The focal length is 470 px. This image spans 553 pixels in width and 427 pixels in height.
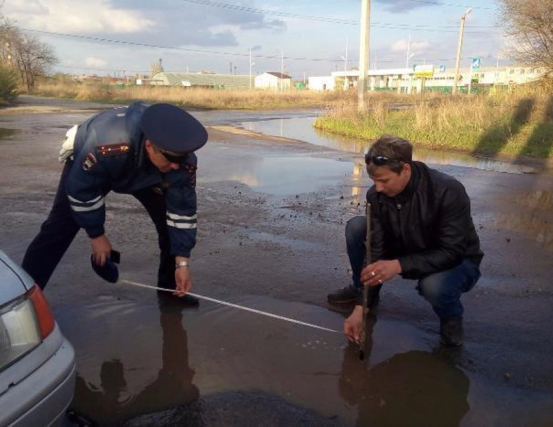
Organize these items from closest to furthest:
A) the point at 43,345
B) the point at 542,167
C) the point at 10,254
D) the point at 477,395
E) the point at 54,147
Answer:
the point at 43,345 < the point at 477,395 < the point at 10,254 < the point at 542,167 < the point at 54,147

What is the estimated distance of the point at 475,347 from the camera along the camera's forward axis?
2.99 meters

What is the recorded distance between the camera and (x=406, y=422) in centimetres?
234

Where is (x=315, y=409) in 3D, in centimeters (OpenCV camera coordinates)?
(20, 101, 240)

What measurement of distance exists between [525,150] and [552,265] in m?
8.69

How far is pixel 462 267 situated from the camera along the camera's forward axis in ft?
9.55

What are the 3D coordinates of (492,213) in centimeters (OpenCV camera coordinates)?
(291, 0, 628)

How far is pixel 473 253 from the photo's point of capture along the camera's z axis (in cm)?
294

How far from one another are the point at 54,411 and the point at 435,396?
6.22ft

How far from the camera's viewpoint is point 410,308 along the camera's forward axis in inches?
139

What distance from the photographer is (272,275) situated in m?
4.11

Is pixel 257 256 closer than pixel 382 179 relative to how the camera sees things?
No

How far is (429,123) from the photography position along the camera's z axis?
14.6 meters

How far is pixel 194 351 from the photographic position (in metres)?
2.94

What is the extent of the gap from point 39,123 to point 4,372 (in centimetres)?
2025

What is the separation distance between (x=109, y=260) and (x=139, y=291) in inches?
25.2

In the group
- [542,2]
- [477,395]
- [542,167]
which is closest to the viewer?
[477,395]

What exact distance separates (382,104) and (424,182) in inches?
782

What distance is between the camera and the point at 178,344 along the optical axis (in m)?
3.01

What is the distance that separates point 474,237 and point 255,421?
1716mm

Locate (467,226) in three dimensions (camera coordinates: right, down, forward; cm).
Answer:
(115, 8, 279)

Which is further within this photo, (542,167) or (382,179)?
(542,167)

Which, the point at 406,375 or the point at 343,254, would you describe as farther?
the point at 343,254
